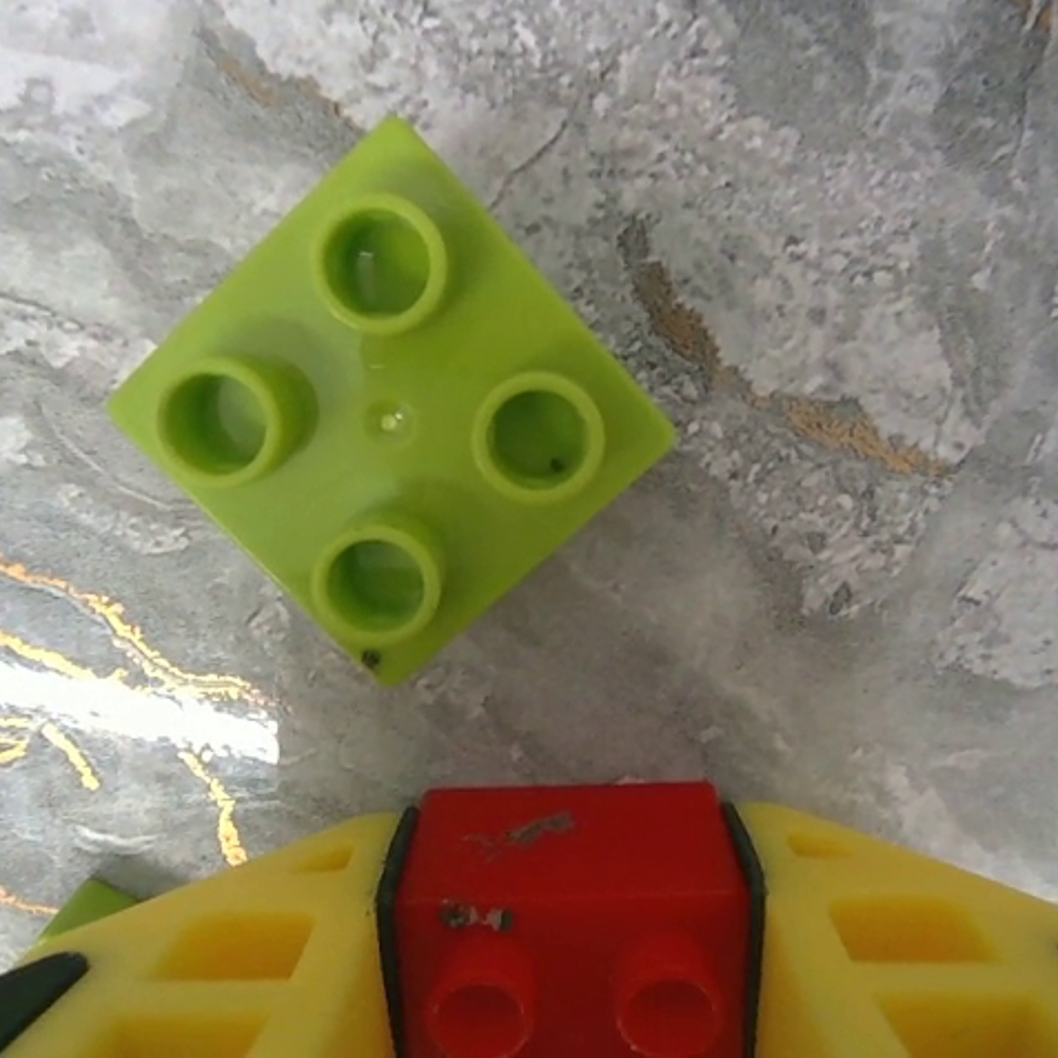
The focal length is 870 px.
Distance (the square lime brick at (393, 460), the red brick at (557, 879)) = 4.1 centimeters
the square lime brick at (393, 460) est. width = 3.1 centimeters
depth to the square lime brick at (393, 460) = 6.6 centimeters
